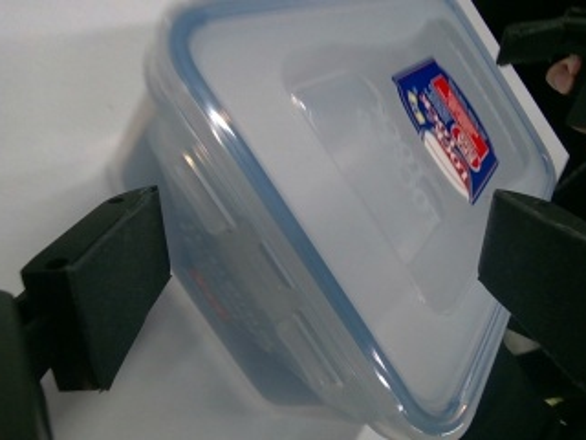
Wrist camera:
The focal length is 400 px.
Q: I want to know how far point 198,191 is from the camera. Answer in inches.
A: 3.5 inches
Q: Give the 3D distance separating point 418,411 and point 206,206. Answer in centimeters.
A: 6.6 centimeters
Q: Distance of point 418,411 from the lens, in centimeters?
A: 8.9 centimeters
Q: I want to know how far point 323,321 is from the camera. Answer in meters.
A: 0.087 meters
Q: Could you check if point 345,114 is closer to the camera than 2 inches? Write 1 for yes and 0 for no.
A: 0
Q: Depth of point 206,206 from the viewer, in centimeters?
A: 8.9 centimeters
